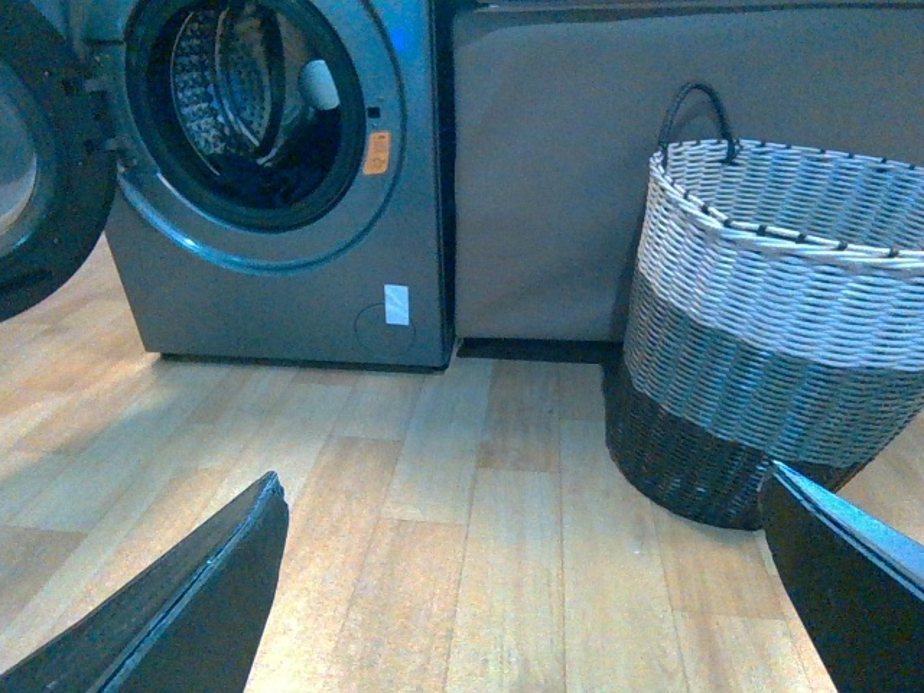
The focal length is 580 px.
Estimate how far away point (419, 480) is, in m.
0.86
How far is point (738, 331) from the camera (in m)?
0.63
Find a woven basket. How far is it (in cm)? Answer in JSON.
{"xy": [774, 338], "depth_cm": 61.6}
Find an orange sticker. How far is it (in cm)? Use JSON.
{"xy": [380, 140], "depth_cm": 86.9}
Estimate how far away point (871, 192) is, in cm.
82.6
